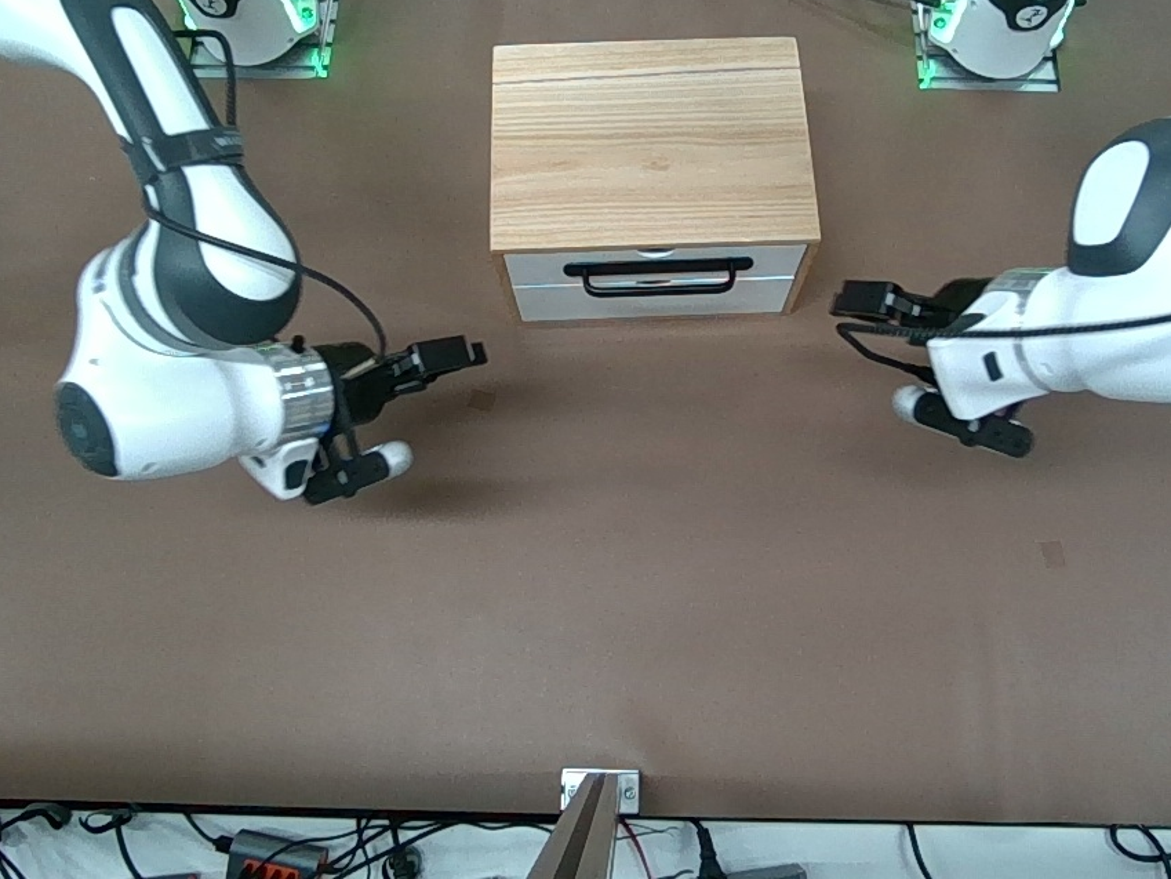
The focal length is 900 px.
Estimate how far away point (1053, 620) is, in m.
1.022
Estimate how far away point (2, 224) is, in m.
1.193
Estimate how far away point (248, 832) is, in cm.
95.5
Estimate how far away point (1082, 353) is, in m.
0.568
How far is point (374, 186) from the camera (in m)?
1.211
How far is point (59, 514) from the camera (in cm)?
106.4
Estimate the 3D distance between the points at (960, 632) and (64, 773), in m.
0.995
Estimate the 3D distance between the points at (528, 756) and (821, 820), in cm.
32.1
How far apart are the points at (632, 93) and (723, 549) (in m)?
0.531
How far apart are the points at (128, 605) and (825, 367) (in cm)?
86.9
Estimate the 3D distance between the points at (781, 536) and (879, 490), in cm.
13.2
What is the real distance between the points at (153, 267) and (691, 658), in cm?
69.4
